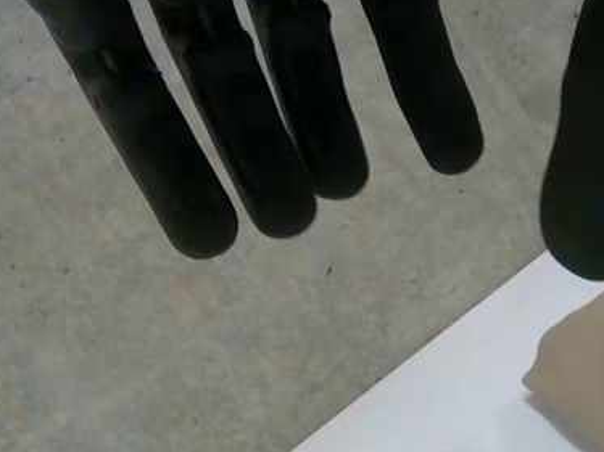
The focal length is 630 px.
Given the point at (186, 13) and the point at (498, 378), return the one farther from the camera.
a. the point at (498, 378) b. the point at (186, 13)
a.

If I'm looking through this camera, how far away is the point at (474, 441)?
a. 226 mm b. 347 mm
b.

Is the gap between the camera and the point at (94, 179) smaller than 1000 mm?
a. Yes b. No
a.

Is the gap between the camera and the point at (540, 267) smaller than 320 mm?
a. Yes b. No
b.

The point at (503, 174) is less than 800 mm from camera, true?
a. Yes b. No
a.

